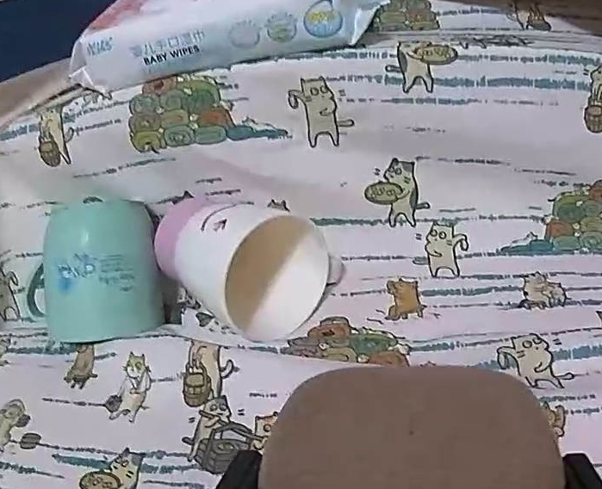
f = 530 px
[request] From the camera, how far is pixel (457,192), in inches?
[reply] It's about 14.7 inches away.
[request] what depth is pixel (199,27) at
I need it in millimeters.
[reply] About 322 millimeters from the camera.
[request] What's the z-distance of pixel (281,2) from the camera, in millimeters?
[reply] Around 313 millimeters.
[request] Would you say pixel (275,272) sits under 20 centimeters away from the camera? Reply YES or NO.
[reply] NO
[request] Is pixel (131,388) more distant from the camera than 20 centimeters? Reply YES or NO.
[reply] YES
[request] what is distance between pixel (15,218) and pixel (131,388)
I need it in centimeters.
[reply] Best guess: 20.8 centimeters.
